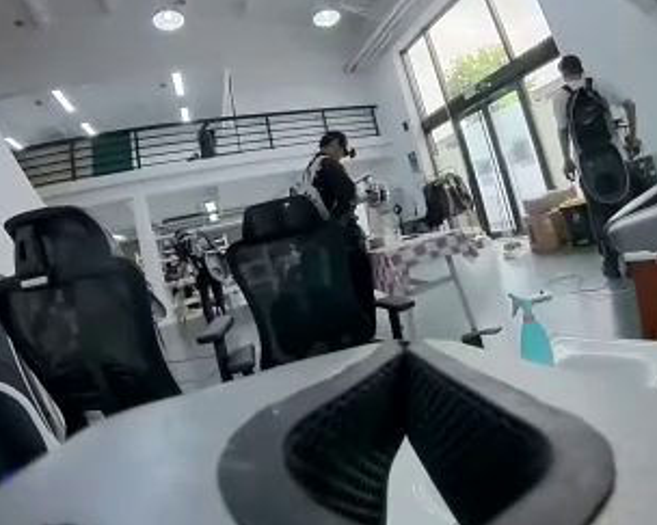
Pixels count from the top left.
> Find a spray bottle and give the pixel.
column 534, row 331
